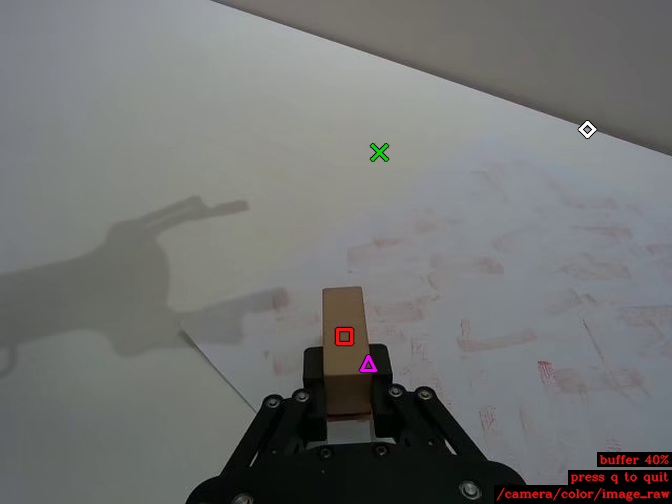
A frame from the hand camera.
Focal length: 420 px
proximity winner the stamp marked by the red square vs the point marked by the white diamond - the stamp marked by the red square
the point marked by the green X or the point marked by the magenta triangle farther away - the point marked by the green X
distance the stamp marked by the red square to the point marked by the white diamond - 33 cm
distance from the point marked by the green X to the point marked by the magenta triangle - 21 cm
